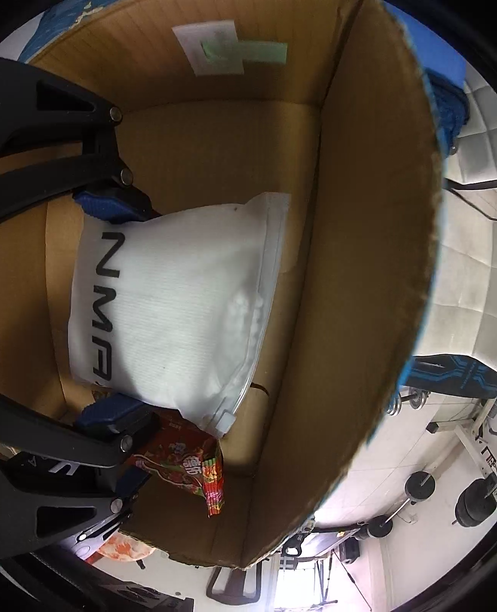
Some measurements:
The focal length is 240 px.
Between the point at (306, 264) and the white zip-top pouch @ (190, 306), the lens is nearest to the white zip-top pouch @ (190, 306).
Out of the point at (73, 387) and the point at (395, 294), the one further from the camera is the point at (73, 387).
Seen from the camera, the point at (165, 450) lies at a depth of 122 mm.
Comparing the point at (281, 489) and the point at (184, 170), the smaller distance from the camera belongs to the point at (281, 489).
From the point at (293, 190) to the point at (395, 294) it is 106 mm.
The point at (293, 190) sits 129 mm from the camera.
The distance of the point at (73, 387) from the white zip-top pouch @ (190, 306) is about 224 mm.
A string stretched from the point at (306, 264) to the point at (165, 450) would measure 146 mm.
